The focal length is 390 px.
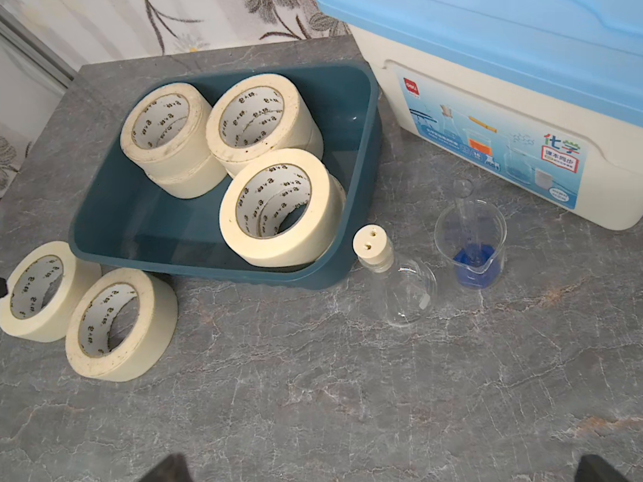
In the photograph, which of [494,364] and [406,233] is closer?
[494,364]

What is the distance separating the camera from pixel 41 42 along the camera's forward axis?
2.638 feet

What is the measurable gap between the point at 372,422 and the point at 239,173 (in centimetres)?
26.7

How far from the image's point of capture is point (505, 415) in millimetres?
298

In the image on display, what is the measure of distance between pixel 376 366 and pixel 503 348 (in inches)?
4.60

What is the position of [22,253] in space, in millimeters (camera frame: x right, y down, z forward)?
(-445, 20, 667)

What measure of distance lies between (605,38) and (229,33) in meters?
0.575

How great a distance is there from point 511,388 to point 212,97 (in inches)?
18.60

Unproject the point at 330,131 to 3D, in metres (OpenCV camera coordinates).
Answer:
(0.016, -0.130, 0.509)

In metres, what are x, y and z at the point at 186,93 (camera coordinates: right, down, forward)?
(-0.161, -0.169, 0.520)

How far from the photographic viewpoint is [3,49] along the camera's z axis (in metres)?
0.808

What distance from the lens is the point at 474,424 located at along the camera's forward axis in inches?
12.02

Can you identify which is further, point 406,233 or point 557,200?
point 406,233

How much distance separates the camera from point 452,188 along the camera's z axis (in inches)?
16.08

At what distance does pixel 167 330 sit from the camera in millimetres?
470

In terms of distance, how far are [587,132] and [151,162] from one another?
454 mm

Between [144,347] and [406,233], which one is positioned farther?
[144,347]

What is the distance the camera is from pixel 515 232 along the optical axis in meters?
0.359

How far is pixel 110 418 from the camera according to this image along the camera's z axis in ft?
1.521

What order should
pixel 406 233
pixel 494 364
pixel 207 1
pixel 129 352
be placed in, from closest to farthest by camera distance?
pixel 494 364, pixel 406 233, pixel 129 352, pixel 207 1

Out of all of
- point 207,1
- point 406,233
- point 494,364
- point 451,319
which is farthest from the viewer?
point 207,1

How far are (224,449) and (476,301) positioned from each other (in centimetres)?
27.8

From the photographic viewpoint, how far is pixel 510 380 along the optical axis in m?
0.307
